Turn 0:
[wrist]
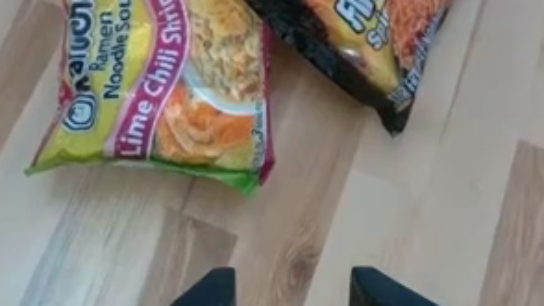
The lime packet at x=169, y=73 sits twenty-nine centimetres from the camera.
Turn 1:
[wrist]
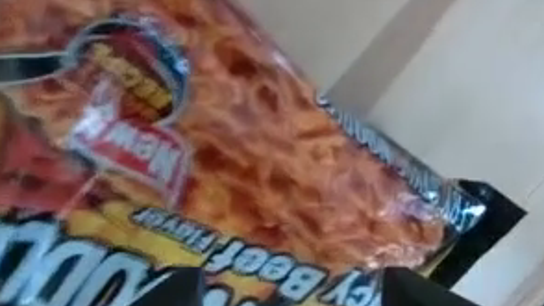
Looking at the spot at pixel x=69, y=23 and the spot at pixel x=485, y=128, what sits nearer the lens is the spot at pixel x=69, y=23.
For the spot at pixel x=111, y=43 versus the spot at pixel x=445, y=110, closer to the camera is the spot at pixel x=111, y=43.
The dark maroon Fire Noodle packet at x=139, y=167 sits twelve centimetres from the camera.
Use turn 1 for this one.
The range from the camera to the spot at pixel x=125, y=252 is twelve centimetres.
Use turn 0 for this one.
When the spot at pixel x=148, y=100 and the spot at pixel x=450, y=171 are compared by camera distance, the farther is the spot at pixel x=450, y=171.
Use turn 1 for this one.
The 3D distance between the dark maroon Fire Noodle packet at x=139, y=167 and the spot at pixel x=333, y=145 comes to four centimetres.
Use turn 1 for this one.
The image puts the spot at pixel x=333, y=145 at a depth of fourteen centimetres.
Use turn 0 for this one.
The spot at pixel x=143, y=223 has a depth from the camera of thirty centimetres.
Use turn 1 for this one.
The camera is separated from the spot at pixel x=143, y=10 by twelve centimetres.
